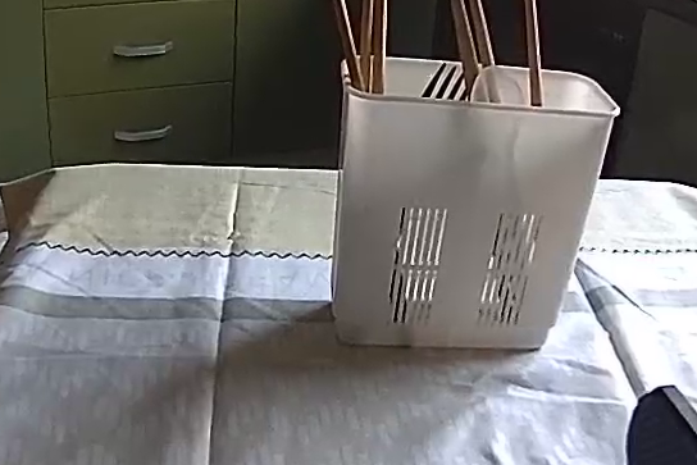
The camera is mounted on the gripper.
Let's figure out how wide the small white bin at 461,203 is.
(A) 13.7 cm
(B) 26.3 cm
A
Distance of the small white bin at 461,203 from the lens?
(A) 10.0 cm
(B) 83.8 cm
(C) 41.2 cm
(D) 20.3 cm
C
